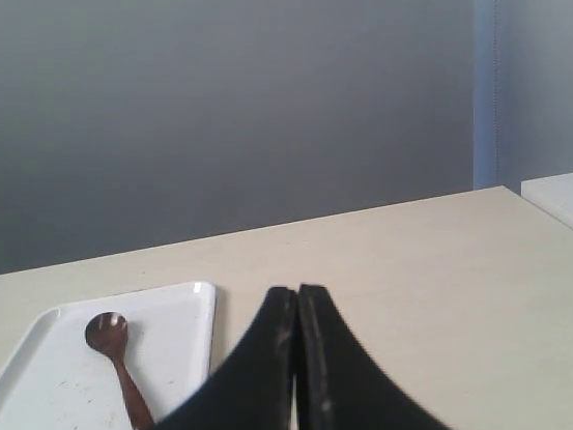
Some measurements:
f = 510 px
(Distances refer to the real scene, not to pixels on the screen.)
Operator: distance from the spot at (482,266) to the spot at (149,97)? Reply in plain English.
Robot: The vector from the spot at (482,266) to the spot at (149,97) has a length of 632 mm.
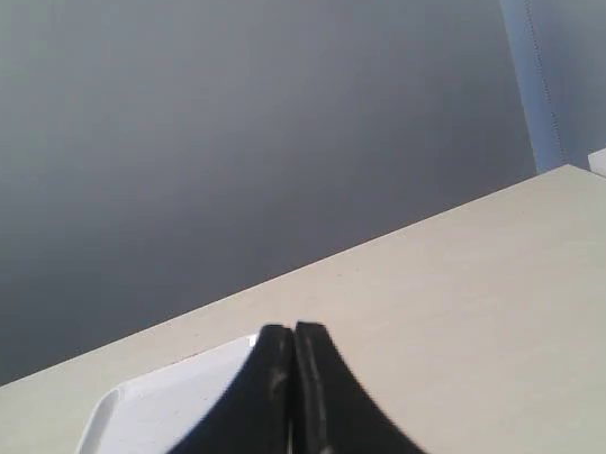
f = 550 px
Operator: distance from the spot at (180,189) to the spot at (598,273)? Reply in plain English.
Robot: The vector from the spot at (180,189) to the spot at (598,273) has a length of 668 mm.
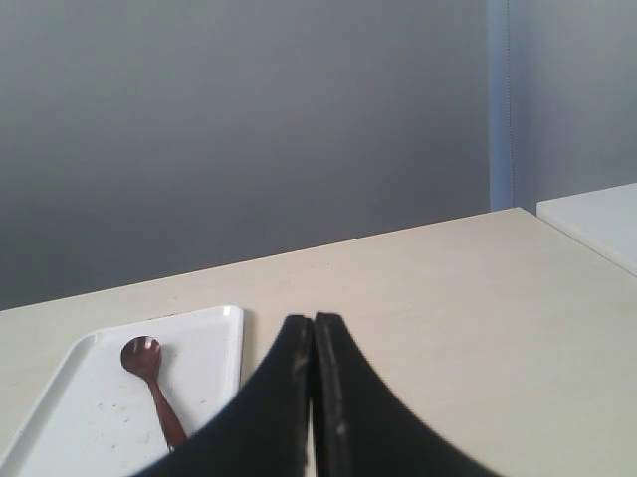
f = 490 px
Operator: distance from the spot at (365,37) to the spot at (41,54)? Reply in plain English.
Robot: The vector from the spot at (365,37) to the spot at (41,54) has a length of 548 mm.
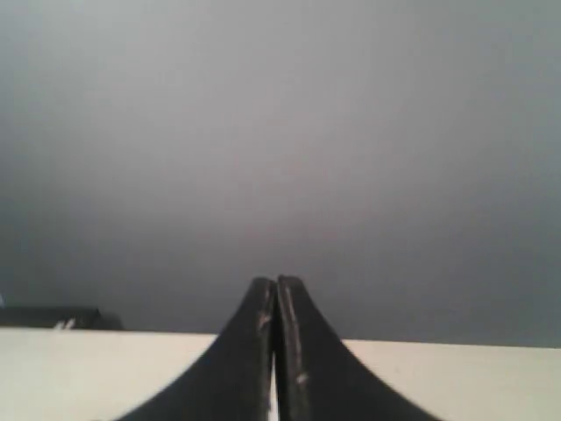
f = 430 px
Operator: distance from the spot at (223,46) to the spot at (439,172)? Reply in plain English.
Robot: The vector from the spot at (223,46) to the spot at (439,172) has a length of 483 mm.
